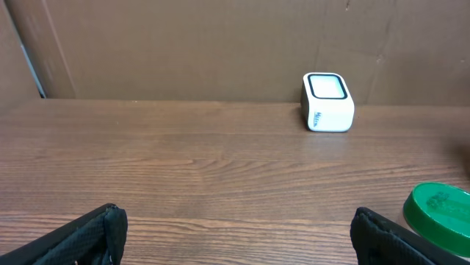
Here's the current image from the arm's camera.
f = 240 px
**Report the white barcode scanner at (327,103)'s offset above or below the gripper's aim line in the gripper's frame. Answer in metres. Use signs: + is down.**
0.08

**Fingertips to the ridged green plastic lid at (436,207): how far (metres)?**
0.22

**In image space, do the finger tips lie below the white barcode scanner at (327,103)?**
yes

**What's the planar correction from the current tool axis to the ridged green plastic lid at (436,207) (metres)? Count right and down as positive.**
0.18, 0.08

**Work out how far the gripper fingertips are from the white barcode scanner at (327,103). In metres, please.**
0.43

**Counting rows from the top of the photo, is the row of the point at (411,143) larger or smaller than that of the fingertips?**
smaller

